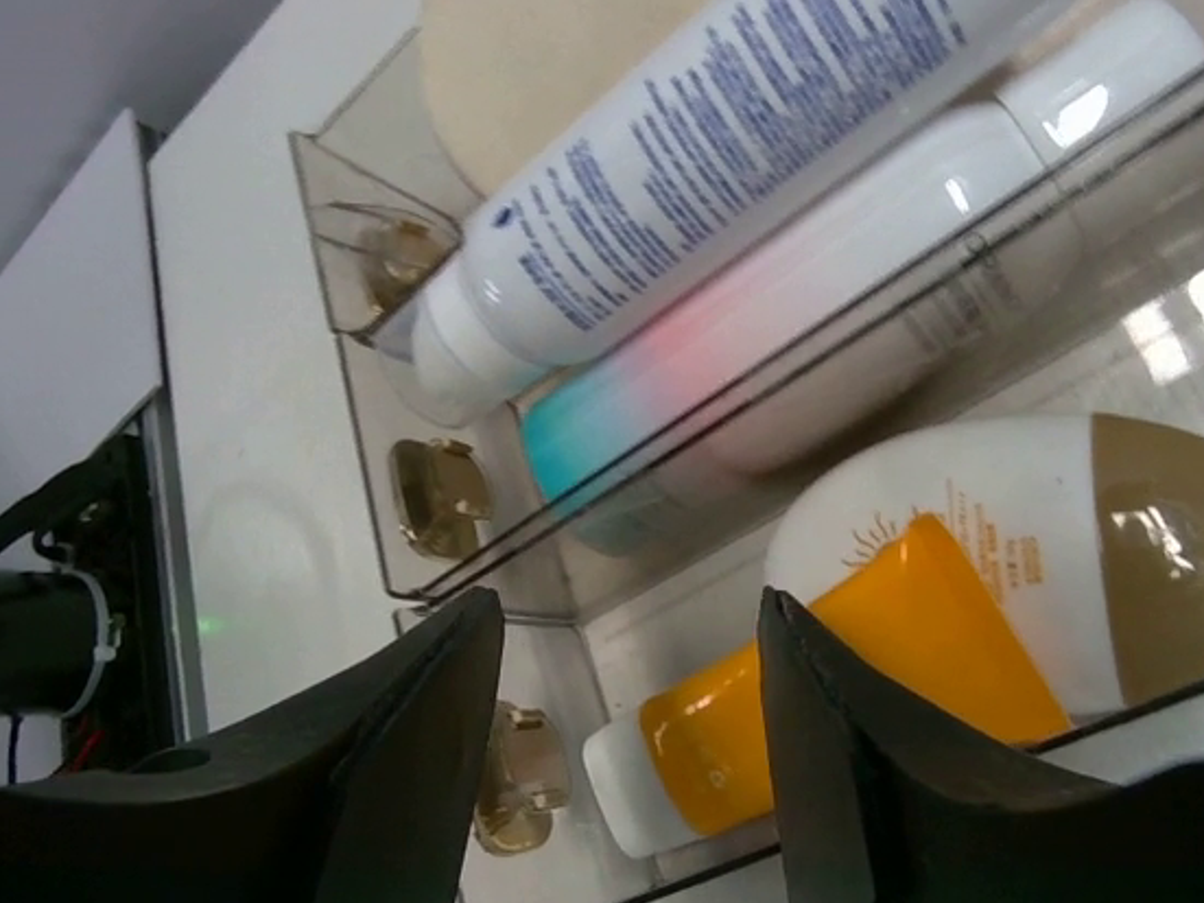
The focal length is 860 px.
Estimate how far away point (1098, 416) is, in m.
0.167
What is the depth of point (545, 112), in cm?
21.6
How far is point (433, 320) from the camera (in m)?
0.197
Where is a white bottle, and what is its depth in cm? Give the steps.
Pixel: (798, 77)
Endpoints: (650, 58), (773, 228)
Size in the image = sqrt((773 - 650)^2 + (228 - 58)^2) = 210 px
Real size ≈ 4.0 cm
Distance from the camera = focal length * real size / size in the image = 860 * 4.0 / 210 = 16.4 cm
